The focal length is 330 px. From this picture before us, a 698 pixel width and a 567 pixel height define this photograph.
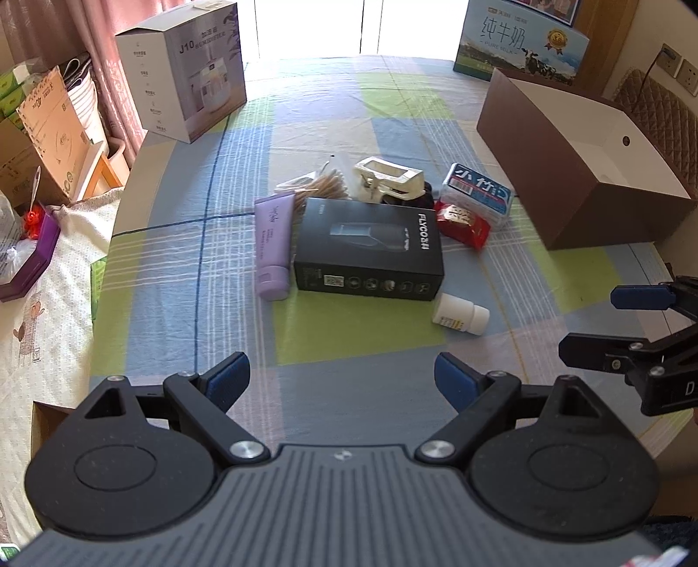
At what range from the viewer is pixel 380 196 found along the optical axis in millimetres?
328

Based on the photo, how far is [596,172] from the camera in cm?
43.6

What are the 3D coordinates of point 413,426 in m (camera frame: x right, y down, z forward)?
(0.056, 0.119, 0.236)

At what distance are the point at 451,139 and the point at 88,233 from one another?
0.859m

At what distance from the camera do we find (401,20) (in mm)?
1311

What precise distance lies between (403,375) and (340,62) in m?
0.611

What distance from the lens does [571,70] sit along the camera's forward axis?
463mm

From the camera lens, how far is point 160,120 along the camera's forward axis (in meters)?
0.389

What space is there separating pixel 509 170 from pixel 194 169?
1.406 feet

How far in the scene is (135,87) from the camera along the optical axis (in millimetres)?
346

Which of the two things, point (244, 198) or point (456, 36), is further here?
point (456, 36)

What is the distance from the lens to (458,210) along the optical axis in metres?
0.331

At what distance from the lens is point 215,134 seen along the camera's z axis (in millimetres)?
419

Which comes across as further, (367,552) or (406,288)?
(406,288)

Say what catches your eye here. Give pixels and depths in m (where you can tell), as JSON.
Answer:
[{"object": "chair", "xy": [655, 109]}, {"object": "white pill bottle", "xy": [460, 314], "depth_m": 0.265}, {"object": "cream clip", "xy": [388, 179], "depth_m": 0.315}, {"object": "black shaver box", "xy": [371, 248], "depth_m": 0.273}, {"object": "milk carton", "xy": [518, 39], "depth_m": 0.462}, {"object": "brown storage box", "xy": [572, 201], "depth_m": 0.282}]

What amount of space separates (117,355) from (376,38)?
182.6 centimetres

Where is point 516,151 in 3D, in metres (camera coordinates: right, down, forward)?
(0.233, -0.168, 0.368)

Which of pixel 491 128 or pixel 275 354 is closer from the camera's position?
pixel 275 354
